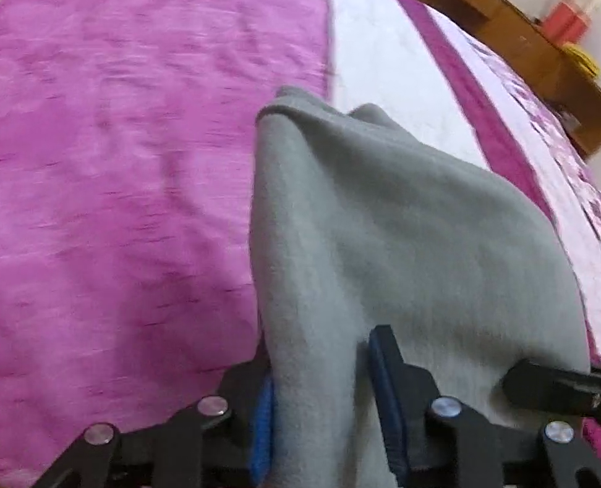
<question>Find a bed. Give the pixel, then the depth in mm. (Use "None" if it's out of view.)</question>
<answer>62,186, 200mm</answer>
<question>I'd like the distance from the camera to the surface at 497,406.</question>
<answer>124mm</answer>
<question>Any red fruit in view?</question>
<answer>no</answer>
